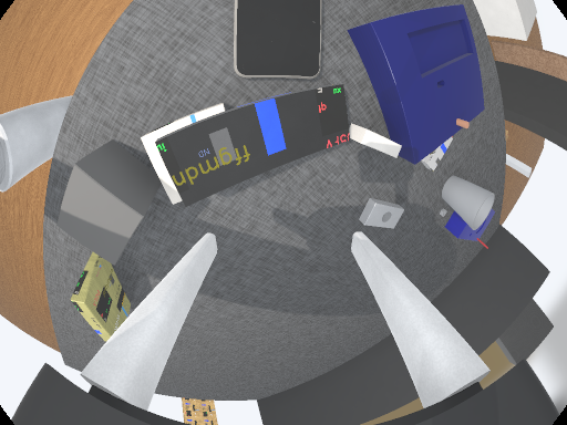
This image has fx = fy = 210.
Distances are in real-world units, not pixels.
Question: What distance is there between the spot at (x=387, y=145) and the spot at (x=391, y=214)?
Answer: Around 11.0 cm.

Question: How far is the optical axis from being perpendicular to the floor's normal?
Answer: Around 54 degrees.

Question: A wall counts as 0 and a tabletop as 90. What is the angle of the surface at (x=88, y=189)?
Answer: Around 90 degrees.

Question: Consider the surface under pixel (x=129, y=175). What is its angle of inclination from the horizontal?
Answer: Around 90 degrees.

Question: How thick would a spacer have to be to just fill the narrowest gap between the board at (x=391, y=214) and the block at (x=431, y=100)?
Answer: Around 6.3 cm.

